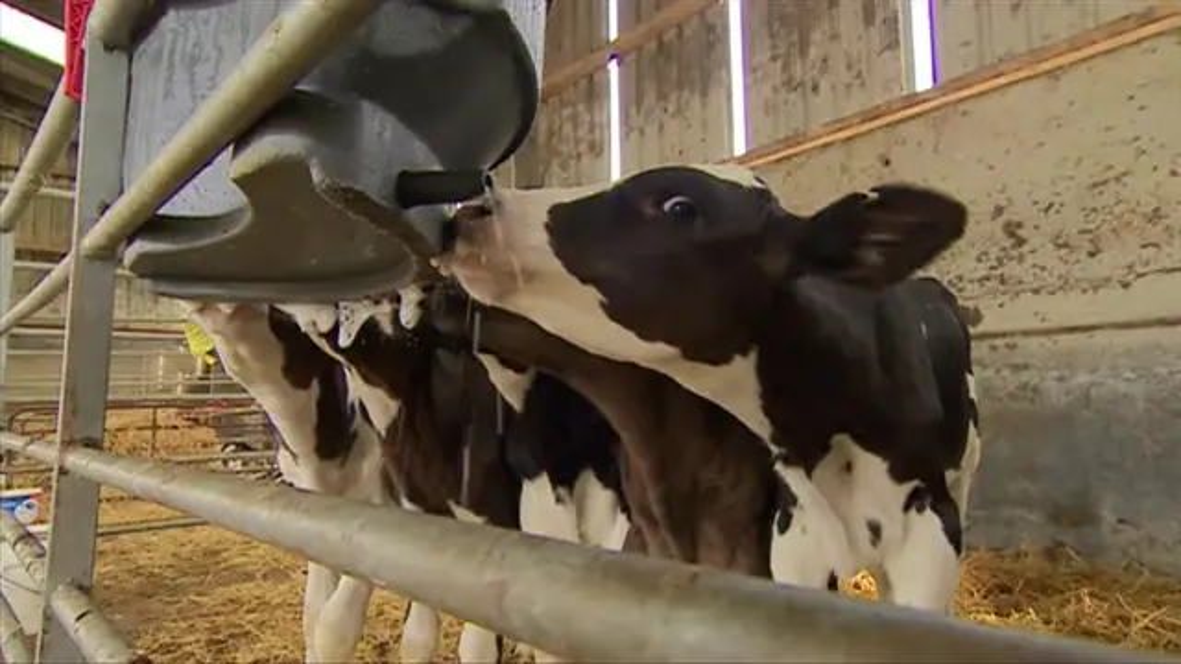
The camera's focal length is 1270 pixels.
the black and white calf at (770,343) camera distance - 4 ft
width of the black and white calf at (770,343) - 1 ft
